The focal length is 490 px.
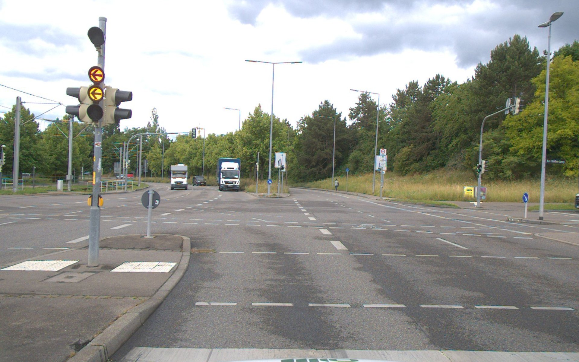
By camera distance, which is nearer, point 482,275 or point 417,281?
point 417,281

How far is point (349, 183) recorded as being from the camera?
76653mm

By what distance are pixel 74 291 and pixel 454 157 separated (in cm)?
6303

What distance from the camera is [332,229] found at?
15013mm

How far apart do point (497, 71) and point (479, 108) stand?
411 centimetres

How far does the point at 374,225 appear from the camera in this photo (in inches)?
663

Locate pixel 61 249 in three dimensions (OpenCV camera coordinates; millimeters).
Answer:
(-4858, 1408, 10142)

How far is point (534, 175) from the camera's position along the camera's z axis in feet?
163

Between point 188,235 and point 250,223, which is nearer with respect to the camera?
point 188,235

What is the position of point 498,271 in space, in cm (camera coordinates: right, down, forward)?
(353, 154, 839)

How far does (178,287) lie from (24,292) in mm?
1929

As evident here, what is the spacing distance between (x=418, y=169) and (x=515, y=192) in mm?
31465

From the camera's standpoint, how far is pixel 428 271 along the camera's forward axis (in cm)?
820

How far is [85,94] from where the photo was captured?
782 cm

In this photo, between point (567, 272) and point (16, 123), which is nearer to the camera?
point (567, 272)

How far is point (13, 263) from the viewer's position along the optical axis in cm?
839

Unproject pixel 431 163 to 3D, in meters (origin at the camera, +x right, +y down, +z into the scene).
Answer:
(19.19, -1.99, 67.84)

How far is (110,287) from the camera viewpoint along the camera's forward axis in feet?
21.3

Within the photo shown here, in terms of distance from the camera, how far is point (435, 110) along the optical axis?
220 ft

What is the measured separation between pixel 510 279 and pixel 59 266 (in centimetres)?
726

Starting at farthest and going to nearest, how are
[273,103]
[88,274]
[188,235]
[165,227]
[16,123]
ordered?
[16,123] > [273,103] > [165,227] > [188,235] > [88,274]

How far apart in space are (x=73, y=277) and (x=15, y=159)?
225 feet

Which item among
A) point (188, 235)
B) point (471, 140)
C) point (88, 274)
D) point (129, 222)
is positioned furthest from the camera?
point (471, 140)
